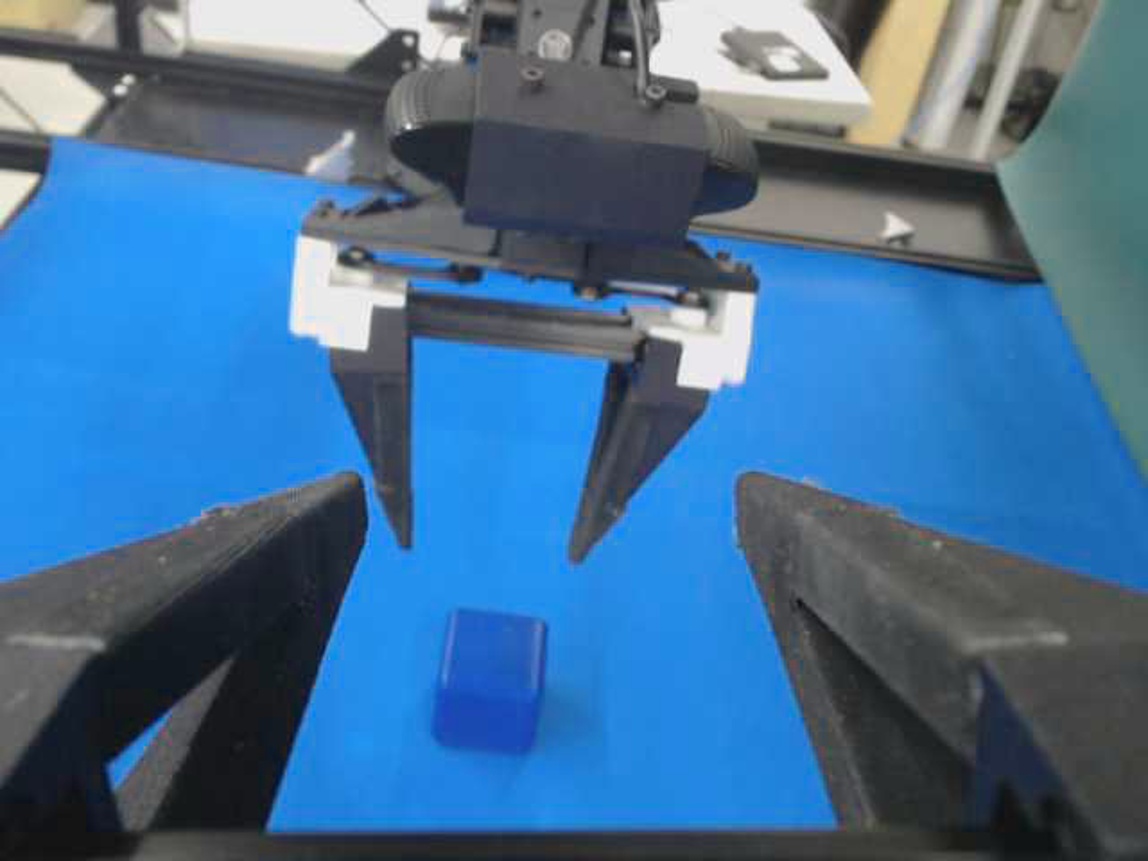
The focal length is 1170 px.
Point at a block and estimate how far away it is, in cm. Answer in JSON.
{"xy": [488, 678], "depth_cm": 43.4}
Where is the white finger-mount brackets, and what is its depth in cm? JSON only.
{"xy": [343, 296], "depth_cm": 31.2}
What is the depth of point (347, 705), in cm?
46.3
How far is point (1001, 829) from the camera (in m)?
0.086
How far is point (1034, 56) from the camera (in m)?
2.770
